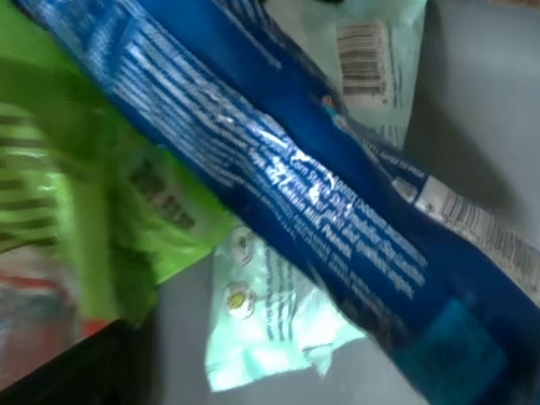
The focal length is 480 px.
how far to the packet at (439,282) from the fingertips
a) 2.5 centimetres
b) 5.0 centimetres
a)
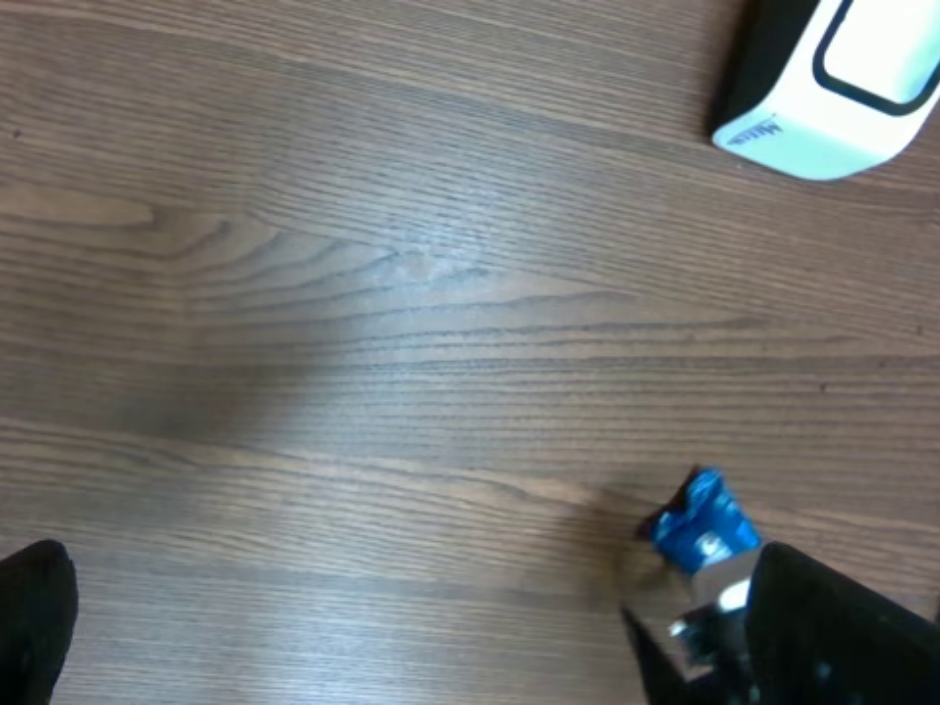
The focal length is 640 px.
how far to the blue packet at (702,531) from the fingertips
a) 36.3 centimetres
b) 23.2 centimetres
a)
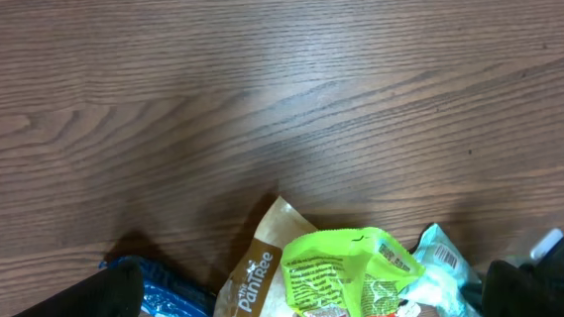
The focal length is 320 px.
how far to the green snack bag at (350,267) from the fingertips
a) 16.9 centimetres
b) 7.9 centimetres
a)
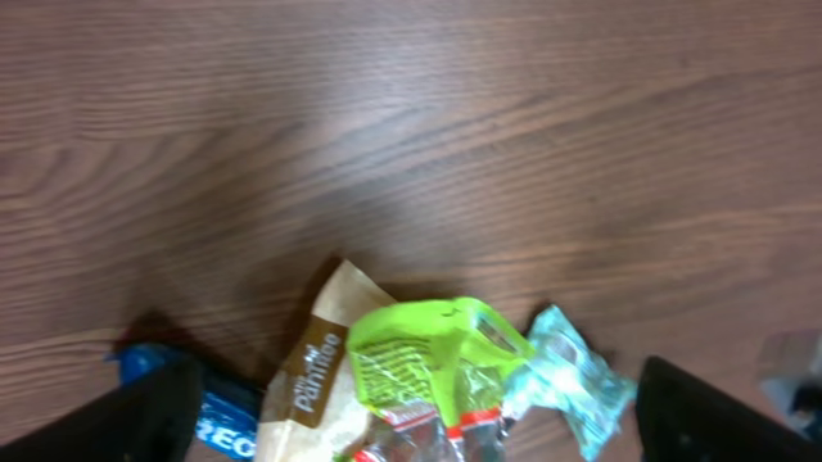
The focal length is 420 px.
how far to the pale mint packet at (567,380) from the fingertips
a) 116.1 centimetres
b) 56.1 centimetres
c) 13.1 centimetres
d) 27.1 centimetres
d)
